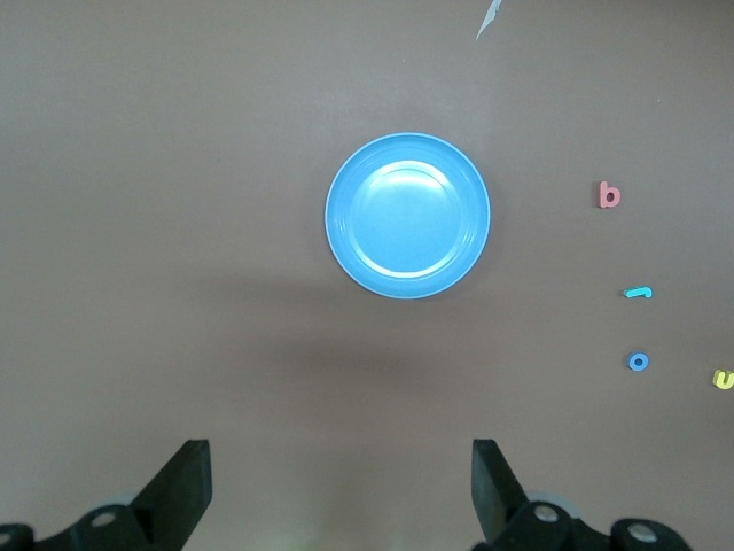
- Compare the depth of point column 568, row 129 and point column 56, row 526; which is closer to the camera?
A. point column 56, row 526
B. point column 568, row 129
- B
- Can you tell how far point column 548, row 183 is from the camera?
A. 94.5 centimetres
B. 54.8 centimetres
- B
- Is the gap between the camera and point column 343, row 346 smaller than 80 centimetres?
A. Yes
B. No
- A
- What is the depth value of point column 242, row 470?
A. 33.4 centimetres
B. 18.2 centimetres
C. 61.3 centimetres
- C
